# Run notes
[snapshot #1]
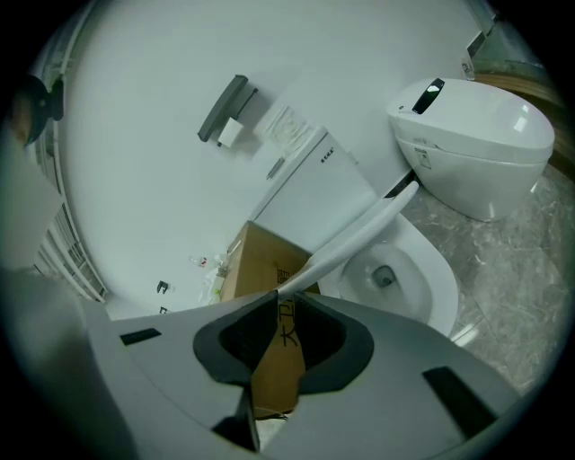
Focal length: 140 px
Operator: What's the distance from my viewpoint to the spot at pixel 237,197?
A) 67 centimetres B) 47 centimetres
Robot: A
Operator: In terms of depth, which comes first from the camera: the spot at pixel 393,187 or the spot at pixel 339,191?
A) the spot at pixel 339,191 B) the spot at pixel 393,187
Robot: A
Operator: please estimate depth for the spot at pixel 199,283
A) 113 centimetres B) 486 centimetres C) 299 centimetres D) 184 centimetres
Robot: A
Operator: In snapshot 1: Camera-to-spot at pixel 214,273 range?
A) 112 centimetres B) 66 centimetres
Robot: B
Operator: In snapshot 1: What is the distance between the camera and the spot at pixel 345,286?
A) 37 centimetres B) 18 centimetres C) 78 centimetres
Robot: A
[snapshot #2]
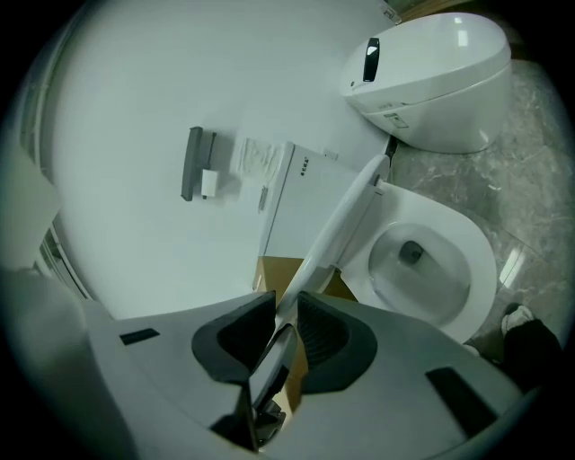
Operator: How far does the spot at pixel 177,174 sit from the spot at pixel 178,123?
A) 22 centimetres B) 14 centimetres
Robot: A
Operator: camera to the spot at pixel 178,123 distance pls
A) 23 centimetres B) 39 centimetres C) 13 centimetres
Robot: B
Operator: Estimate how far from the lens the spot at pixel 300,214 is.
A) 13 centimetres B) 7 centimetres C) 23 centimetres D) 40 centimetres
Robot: D
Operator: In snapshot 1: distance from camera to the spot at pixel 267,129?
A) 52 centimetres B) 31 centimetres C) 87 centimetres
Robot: B
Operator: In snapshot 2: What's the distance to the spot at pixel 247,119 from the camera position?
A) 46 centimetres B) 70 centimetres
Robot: A
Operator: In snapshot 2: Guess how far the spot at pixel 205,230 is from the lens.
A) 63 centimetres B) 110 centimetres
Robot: A
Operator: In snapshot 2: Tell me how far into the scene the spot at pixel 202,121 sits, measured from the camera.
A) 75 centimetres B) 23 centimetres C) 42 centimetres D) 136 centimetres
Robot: C
